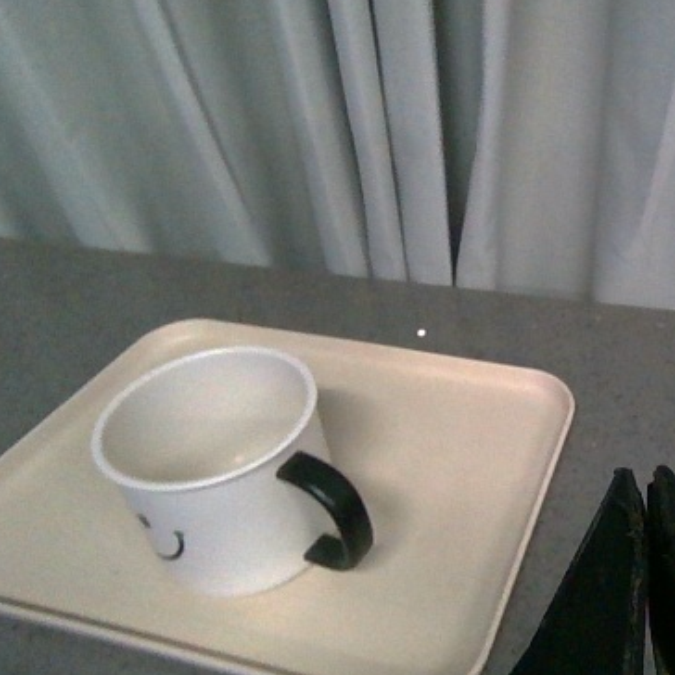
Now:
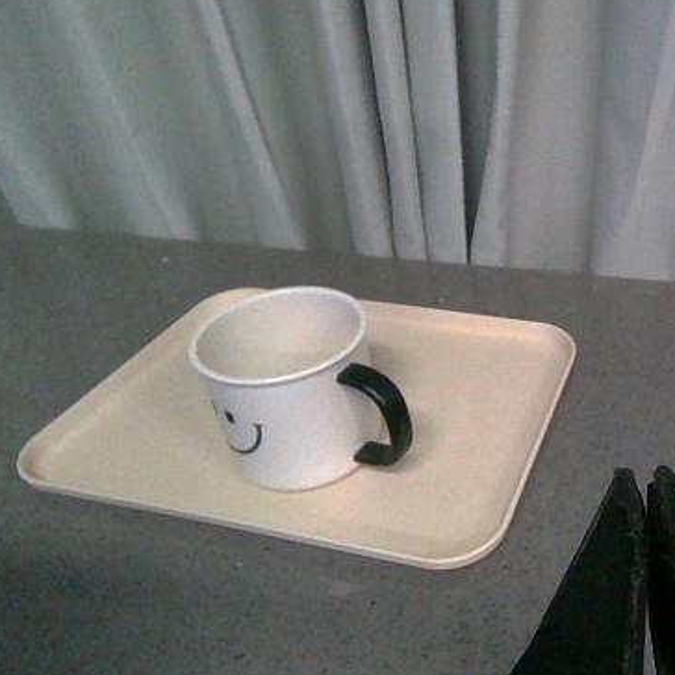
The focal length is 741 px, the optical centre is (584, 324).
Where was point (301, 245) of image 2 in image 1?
[265, 260]
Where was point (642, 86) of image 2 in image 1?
[656, 92]
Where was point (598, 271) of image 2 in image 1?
[601, 297]
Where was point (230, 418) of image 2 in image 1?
[146, 523]
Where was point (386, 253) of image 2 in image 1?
[360, 271]
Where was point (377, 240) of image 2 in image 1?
[349, 257]
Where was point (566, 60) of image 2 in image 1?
[565, 58]
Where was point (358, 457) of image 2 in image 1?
[309, 556]
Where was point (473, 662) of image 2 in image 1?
out of view
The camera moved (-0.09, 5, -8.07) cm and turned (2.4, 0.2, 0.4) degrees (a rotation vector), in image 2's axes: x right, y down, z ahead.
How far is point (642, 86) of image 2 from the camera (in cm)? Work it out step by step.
Match in image 1: (656, 92)
Lens distortion: small
With the camera's turn undone = (656, 92) rotated by (-2.4, -0.2, -0.4) degrees = (651, 125)
Shift in y = 125 - 86 = 39 px
Pixels from centre = 125 - 324 = -199 px
Depth = (focal length * move down - pixels from centre * move ahead) / shift = (741 * 5 - (-199) * (-8.07)) / 39 = (3705 - 1605.93) / 39 = 2099.07 / 39 = 53.8 cm
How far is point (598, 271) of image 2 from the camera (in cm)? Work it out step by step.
Match in image 1: (601, 297)
Lens distortion: small
With the camera's turn undone = (601, 297) rotated by (-2.4, -0.2, -0.4) degrees = (598, 328)
Shift in y = 328 - 271 = 57 px
Pixels from centre = 328 - 324 = 4 px
Depth = (focal length * move down - pixels from centre * move ahead) / shift = (741 * 5 - 4 * (-8.07)) / 57 = (3705 - (-32.28)) / 57 = 3737.28 / 57 = 65.6 cm
